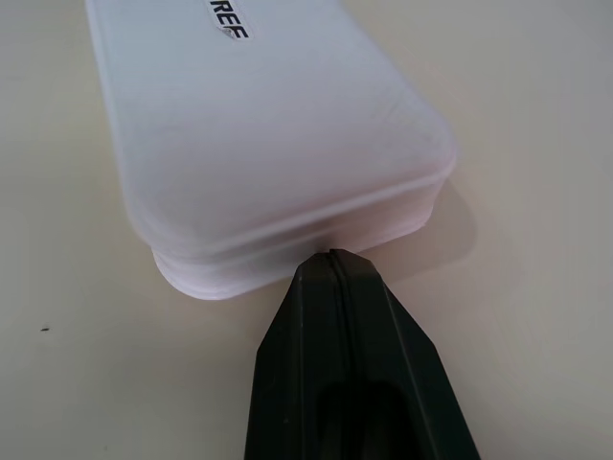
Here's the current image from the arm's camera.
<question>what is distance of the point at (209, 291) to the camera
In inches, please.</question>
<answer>Roughly 3.8 inches from the viewpoint.</answer>
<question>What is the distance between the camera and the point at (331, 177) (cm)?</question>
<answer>That's 8.4 centimeters.</answer>
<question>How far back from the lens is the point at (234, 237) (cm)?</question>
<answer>I'd say 7.7 centimeters.</answer>
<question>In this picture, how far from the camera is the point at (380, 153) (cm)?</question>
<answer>8.9 centimeters.</answer>
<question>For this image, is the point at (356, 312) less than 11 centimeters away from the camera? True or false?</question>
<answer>true</answer>
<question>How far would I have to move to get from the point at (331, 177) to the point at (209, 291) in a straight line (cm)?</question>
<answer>It comes to 4.2 centimeters.</answer>
